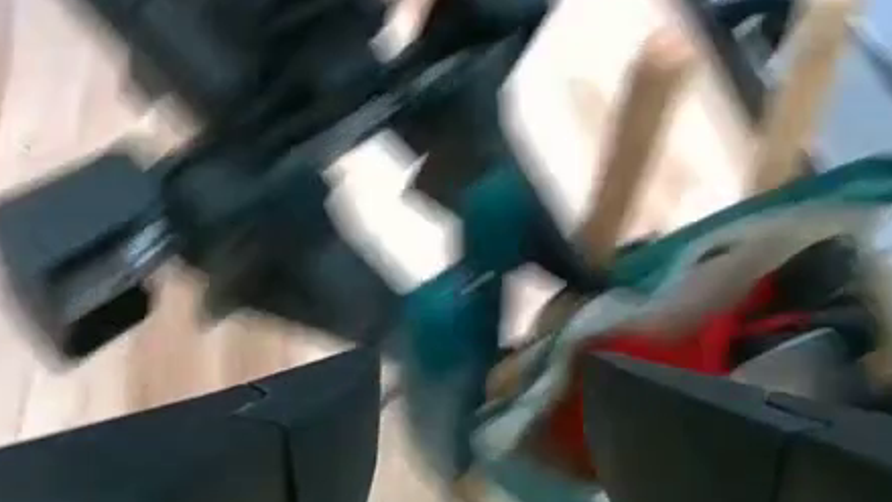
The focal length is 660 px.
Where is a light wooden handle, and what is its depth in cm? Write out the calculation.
Position in the image: (815, 45)
Endpoints: (780, 77), (828, 95)
Apparent size = √((828 − 780)² + (95 − 77)²) = 51 px
Physical size ≈ 1.8 cm
Distance from the camera = focal length × physical size / apparent size = 660 × 1.8 / 51 = 23.3 cm
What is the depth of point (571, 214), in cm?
40.1
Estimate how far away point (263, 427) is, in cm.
6.1
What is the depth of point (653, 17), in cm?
52.3
